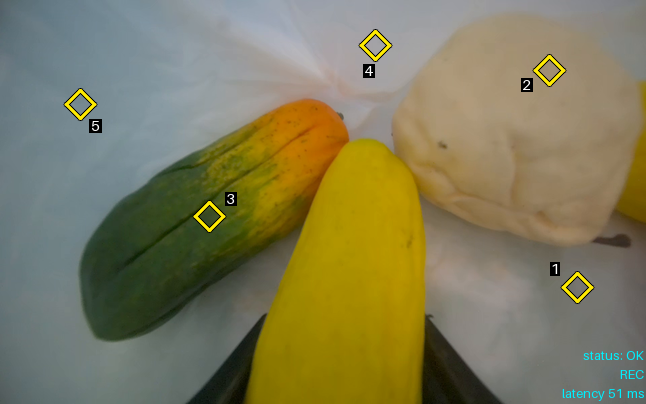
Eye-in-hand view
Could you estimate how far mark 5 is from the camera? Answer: approximately 19.2 cm
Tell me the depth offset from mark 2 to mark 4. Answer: approximately 11.8 cm
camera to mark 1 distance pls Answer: approximately 9.9 cm
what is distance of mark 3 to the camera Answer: approximately 9.1 cm
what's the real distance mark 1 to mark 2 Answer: approximately 9.0 cm
